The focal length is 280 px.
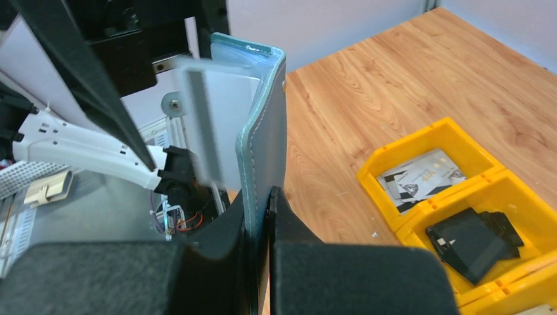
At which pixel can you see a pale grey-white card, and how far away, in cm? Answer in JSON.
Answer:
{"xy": [213, 124], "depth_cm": 17.2}

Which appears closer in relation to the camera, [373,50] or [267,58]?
[267,58]

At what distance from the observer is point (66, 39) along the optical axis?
0.152 meters

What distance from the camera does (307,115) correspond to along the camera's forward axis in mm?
663

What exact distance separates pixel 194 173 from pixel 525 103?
64.4 cm

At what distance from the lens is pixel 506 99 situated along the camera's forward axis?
1.826 feet

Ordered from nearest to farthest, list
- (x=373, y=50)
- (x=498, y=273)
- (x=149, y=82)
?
(x=149, y=82) → (x=498, y=273) → (x=373, y=50)

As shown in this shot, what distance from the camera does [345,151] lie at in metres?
0.581

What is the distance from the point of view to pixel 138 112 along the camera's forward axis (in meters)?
0.751

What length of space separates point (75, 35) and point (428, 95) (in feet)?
2.092

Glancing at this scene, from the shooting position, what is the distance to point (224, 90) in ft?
0.527

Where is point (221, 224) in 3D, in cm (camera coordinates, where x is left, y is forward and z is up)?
(1.8, 9.1, -2.2)

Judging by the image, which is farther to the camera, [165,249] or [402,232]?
[402,232]

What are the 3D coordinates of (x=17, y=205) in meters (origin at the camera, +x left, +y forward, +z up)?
(0.676, 0.732, -0.131)

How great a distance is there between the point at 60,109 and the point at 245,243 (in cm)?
78.5

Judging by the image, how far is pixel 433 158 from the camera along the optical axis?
510 millimetres

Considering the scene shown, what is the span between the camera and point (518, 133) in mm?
512

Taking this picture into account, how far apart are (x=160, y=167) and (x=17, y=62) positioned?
401 mm
